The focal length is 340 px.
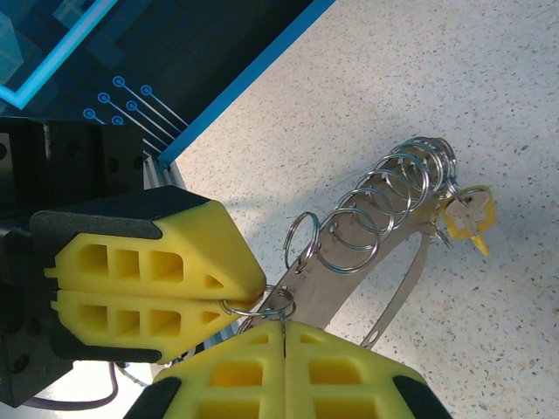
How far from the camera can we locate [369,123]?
1.245ft

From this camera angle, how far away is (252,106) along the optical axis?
527 mm

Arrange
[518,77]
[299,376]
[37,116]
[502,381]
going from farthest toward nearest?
1. [37,116]
2. [518,77]
3. [502,381]
4. [299,376]

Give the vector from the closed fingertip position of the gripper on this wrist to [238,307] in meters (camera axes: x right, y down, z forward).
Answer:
(-0.015, -0.005, 0.016)

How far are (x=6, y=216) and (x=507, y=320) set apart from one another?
0.281m

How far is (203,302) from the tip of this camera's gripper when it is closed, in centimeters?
3.1

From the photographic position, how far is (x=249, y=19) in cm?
57.2

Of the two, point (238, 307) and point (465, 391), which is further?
point (465, 391)

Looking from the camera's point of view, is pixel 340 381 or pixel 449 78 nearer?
pixel 340 381

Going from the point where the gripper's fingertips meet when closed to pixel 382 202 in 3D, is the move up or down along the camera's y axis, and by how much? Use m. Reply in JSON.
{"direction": "up", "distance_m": 0.039}

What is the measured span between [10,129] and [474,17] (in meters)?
0.434

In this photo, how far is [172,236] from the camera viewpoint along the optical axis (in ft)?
0.334

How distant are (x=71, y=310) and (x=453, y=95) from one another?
1.184 feet

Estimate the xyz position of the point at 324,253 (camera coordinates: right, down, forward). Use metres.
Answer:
(0.015, 0.014, 0.119)

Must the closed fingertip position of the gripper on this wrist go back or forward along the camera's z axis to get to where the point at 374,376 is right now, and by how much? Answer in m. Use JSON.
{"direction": "back", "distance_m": 0.030}

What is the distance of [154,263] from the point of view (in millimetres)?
105

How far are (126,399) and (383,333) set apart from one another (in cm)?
31.2

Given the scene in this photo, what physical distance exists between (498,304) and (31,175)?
0.279m

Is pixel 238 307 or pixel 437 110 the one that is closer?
pixel 238 307

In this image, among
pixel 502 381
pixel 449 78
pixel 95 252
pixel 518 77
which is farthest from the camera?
pixel 449 78

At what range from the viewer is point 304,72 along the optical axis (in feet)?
1.616

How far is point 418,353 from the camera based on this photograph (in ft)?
0.822

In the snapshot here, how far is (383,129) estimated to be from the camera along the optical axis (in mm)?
365

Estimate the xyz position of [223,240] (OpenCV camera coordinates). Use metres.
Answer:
(-0.019, 0.009, 0.115)

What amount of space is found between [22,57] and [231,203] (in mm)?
362

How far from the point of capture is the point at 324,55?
48.6 cm

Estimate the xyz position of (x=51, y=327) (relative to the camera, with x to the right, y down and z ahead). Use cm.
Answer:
(-7.7, 3.9, 11.4)
